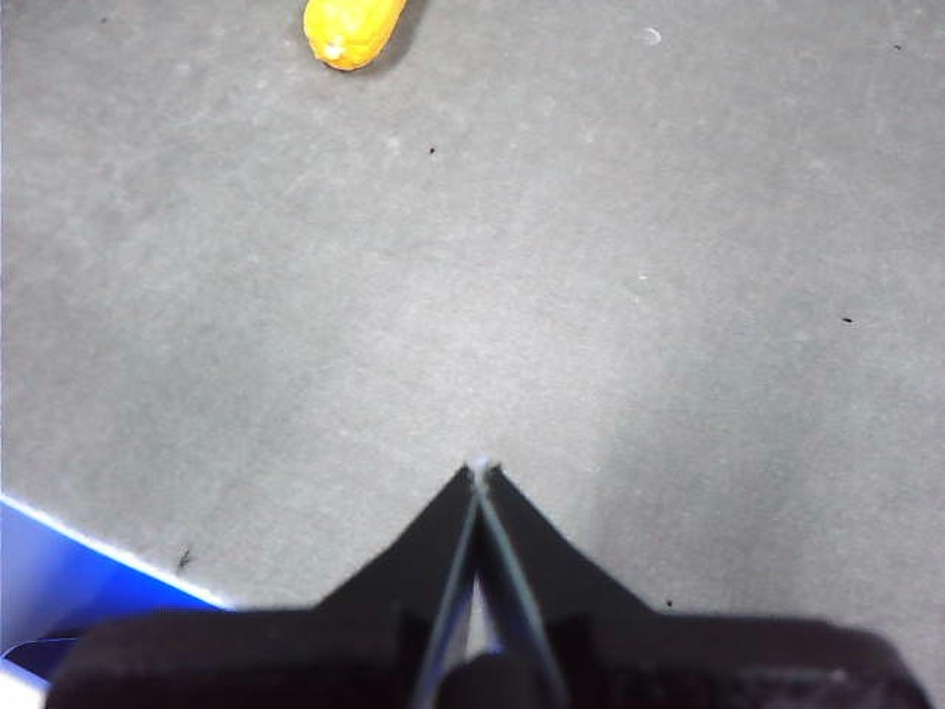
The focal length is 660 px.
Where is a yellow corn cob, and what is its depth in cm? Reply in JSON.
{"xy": [346, 30], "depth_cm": 37.1}
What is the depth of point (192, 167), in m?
0.358
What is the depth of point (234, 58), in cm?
39.5
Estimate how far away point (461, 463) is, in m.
0.305
